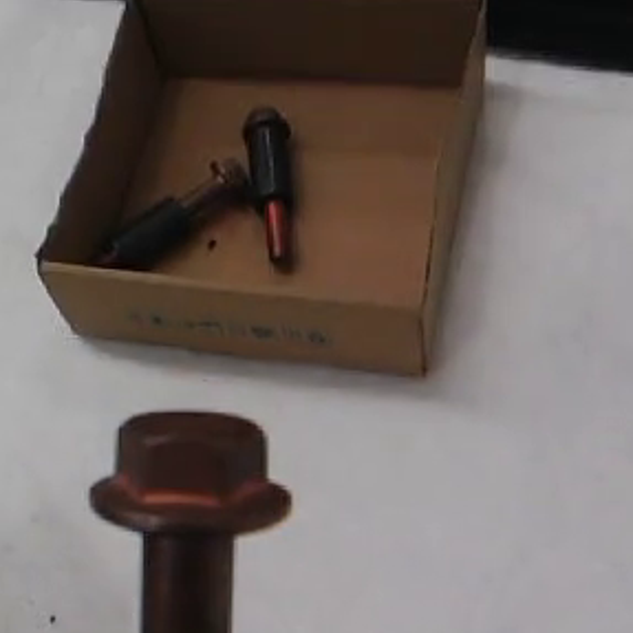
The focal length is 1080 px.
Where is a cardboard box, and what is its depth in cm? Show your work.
Position in the image: (234, 327)
Endpoints: (85, 140), (464, 184)
Span in pixels = √((464 - 85)² + (184 - 140)²) = 382 px
True span ≈ 15.2 cm
Depth = focal length × true span / span in pixels = 1080 × 15.2 / 382 = 43.0 cm
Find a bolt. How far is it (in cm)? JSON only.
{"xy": [188, 475], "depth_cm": 10.0}
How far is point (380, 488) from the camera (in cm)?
40.4
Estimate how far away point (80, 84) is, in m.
0.518
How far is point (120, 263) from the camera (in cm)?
45.7
